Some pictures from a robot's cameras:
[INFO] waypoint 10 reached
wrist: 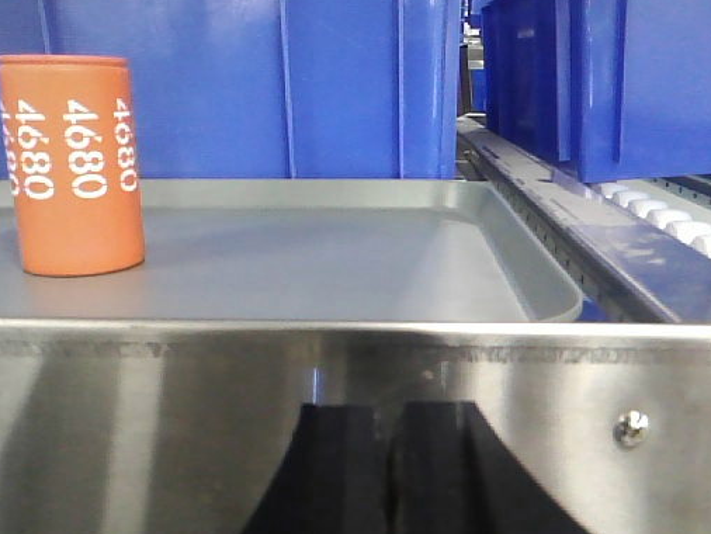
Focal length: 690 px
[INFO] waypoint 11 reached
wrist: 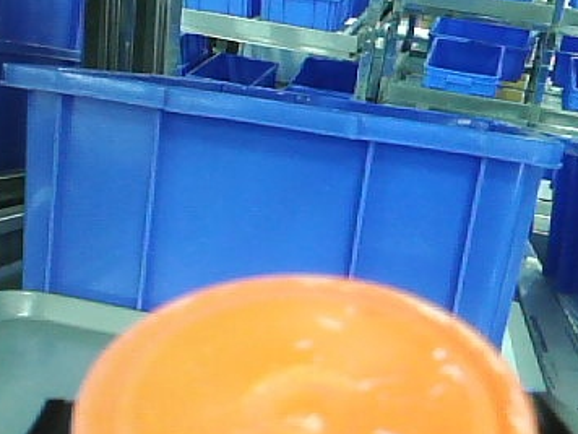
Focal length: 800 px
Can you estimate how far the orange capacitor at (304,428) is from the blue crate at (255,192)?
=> Somewhere around 17.4in.
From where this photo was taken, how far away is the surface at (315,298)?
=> Looks like 3.8in.
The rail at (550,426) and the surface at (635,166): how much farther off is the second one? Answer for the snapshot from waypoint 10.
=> That's about 14.5in.
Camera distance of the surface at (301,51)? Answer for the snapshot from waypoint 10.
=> Somewhere near 16.2in.
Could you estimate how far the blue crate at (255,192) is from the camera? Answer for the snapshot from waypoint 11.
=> About 20.5in from the camera.
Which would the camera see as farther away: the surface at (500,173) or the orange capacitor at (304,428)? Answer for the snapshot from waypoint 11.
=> I think the surface at (500,173).
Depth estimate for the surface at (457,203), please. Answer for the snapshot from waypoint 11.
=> It's 19.3in away.
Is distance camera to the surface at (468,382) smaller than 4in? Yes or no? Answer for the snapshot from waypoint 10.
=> No
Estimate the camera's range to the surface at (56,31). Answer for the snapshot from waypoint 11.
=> Roughly 40.4in from the viewpoint.
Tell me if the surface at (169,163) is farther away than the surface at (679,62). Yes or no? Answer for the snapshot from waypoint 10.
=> No
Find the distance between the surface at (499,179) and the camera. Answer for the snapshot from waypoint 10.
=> Approximately 17.1in.
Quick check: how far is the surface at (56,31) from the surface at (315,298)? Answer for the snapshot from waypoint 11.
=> Roughly 39.6in in a straight line.
